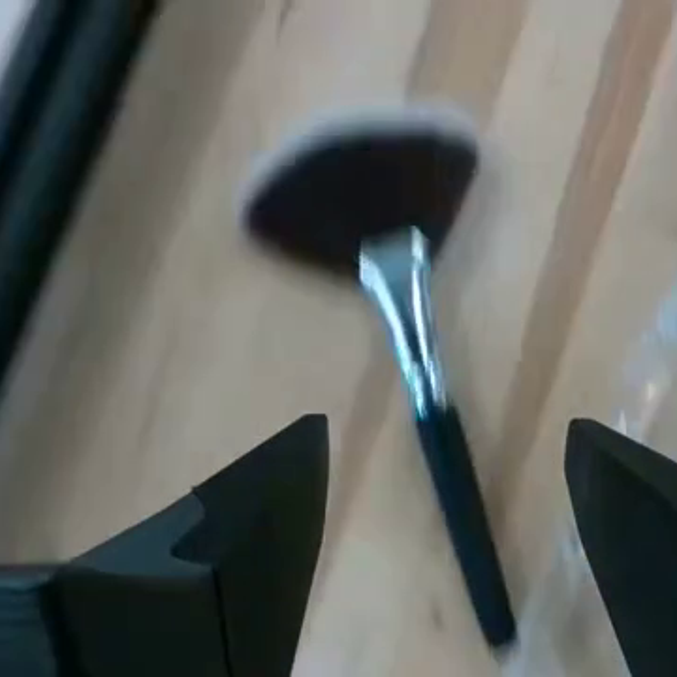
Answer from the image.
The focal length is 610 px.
- the brush located at column 356, row 194 in-plane TCP correction: 0.9 inches left and 1.4 inches up
- fingers to the brush located at column 356, row 194 forward along the gripper's pointing direction: 3.0 inches
